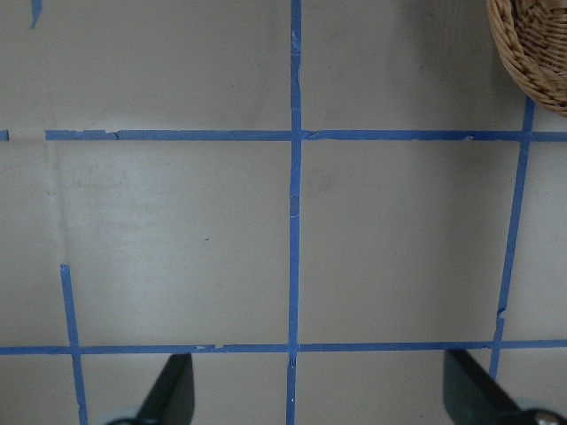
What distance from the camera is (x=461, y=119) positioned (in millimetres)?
417

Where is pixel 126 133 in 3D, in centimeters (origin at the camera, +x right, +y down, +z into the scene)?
(-15.8, -7.9, 41.0)

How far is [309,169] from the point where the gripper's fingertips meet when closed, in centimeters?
28.4

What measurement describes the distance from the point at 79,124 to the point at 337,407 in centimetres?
42.5

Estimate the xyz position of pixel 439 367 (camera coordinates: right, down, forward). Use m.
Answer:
(0.182, 0.182, 0.484)

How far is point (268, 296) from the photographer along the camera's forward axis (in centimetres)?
45.6

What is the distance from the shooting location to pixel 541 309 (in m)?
0.471

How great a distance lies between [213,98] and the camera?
40.5 cm

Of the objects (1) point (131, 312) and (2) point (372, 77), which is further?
(1) point (131, 312)

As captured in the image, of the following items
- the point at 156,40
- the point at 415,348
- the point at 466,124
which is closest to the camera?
the point at 156,40

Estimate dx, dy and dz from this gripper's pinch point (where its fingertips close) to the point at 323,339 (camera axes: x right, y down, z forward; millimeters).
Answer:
(32, 87, 310)

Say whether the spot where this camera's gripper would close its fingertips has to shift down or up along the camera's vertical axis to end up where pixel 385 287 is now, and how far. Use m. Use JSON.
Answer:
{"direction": "down", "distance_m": 0.026}

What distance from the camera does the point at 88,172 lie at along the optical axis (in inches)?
16.47

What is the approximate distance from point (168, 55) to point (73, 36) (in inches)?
3.58

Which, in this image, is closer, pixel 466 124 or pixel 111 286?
pixel 466 124

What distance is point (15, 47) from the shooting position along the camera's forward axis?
1.276 ft

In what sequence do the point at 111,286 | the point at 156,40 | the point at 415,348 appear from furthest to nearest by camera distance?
1. the point at 415,348
2. the point at 111,286
3. the point at 156,40

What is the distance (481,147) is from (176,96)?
12.31 inches

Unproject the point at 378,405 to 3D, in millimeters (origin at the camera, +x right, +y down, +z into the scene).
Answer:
(112, 231, 493)

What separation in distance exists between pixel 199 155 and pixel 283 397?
29.7 cm

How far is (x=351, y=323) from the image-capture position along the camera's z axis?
46.7 cm

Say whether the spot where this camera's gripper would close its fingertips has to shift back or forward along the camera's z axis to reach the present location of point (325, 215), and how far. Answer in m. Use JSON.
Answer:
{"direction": "forward", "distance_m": 0.276}

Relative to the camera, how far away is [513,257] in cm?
45.4

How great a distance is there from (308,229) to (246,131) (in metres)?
0.121

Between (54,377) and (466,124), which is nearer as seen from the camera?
(466,124)

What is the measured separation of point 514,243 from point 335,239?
0.647 ft

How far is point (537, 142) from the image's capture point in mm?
425
